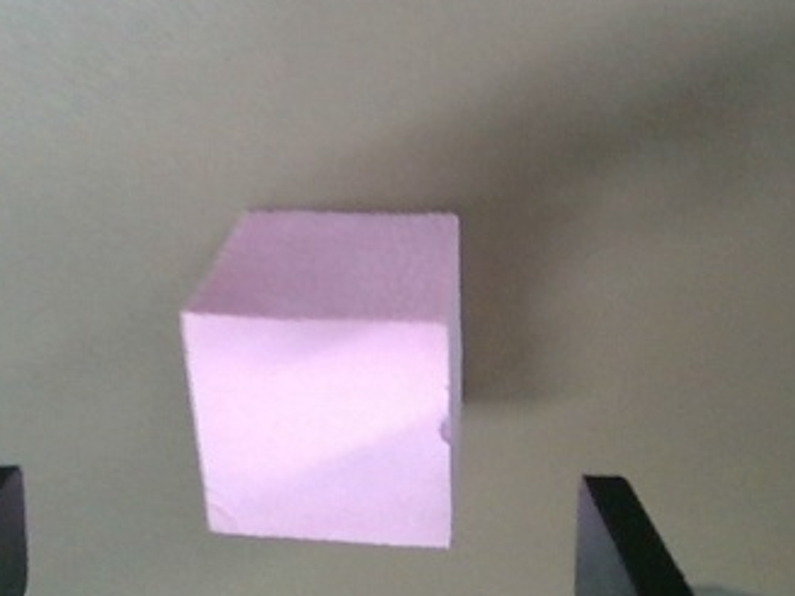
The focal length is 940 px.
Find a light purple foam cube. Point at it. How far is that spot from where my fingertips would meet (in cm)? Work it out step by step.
Where the fingertips would meet: at (302, 522), depth ≈ 16.4 cm
Light purple foam cube: at (323, 316), depth ≈ 20.8 cm
Forward = object depth - fingertip depth = 20.8 - 16.4 = 4.4 cm
Right of the fingertips ≈ 0.2 cm
Down from the fingertips ≈ -2.9 cm
Total distance = √(forward² + right² + down²) = √(4.4² + 0.2² + (-2.9)²) = 5.3 cm
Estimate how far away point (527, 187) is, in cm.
25.4
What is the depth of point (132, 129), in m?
0.26
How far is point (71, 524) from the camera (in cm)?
31.1
